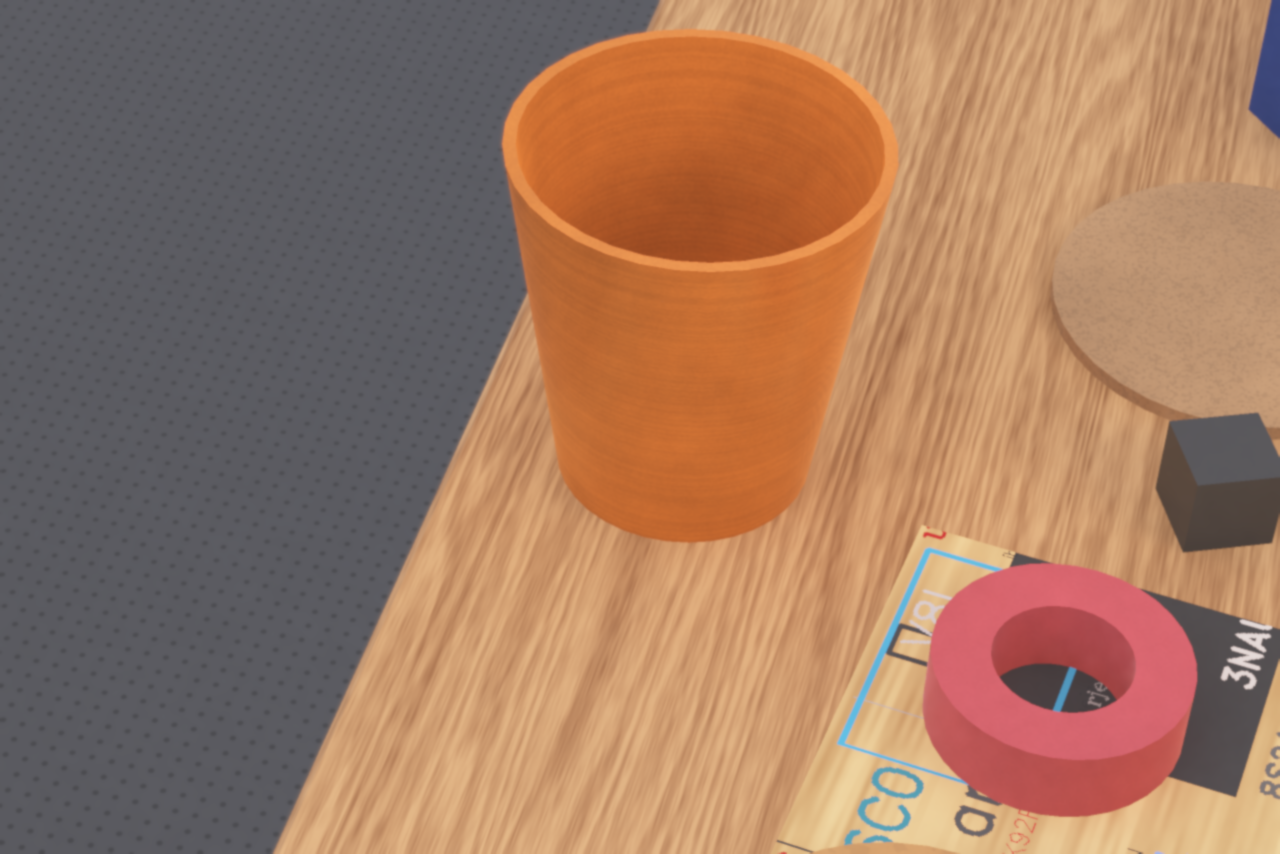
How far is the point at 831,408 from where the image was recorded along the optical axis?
739 mm

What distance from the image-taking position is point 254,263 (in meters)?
2.21

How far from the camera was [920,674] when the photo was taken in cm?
67.3

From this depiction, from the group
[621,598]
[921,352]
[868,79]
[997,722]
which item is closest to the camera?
[997,722]

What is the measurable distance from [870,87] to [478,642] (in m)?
0.24

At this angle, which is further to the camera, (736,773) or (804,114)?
(804,114)

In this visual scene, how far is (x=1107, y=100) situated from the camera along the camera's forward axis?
837mm

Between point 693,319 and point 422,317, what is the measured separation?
1536mm

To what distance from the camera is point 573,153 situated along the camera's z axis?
694 millimetres

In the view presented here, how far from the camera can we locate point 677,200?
0.72 meters

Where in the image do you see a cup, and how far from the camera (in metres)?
(682,345), 0.647 metres

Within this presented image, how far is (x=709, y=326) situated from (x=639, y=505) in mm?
68

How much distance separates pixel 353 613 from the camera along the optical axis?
6.384 feet

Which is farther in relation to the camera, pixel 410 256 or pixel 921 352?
pixel 410 256

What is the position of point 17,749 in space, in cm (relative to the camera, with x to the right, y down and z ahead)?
(-39.0, 20.2, 185.2)

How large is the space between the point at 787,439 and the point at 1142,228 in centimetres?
15.4

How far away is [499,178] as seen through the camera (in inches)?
90.10

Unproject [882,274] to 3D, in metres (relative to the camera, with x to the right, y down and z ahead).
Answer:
(0.064, -0.040, 0.778)
